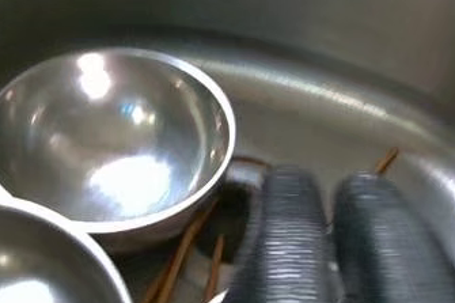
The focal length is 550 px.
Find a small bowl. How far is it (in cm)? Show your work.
Position in the image: (116, 139)
Edge pixels: (4, 87), (216, 187)
Size in pixels = √((216 − 4)² + (187 − 87)²) = 234 px
Actual size ≈ 15.1 cm
Distance = focal length × actual size / size in pixels = 550 × 15.1 / 234 = 35.5 cm
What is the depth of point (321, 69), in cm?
44.2
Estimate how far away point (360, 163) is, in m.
0.423
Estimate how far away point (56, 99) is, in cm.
36.5
